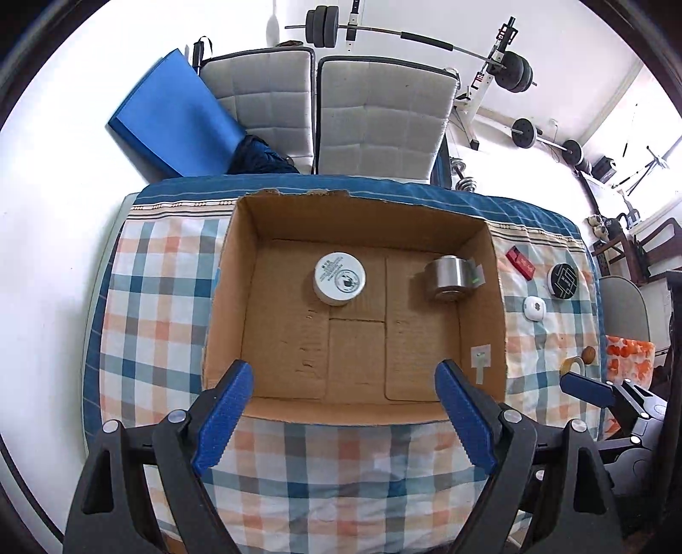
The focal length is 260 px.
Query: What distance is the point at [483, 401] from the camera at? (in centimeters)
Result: 8.1 centimeters
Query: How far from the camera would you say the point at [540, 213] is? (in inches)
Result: 17.5 inches
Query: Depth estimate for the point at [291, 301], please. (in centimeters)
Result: 36.4 centimeters
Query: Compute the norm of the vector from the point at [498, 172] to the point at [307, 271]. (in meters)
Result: 1.796 meters
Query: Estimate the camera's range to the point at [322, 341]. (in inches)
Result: 13.8 inches
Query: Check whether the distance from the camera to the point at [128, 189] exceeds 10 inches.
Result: yes
